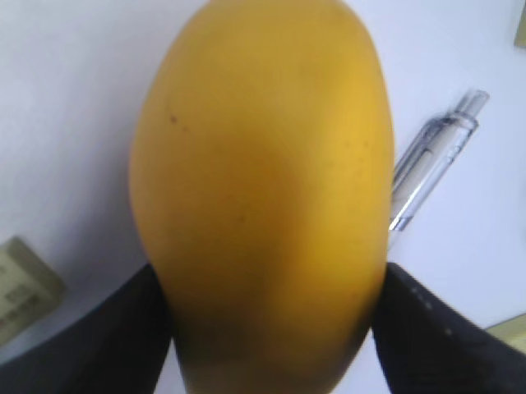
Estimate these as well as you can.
in my own camera frame should I move up or down so I'm pointing straight at the smooth oval yellow-orange mango
A: down
B: up
Answer:
B: up
The pen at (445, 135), relative to the gripper: left side or right side?
A: right
B: left
Answer:
A: right
Would moving the gripper 6 centimeters in its pointing direction leave it still before the pen?
A: Yes
B: No
Answer:
B: No
How far does the smooth oval yellow-orange mango sit to either side of the jaws?
Answer:
left by 0.2 centimeters
Which way, up or down in its own camera frame, should the end effector shift to point directly at the pen?
A: down
B: up
Answer:
B: up
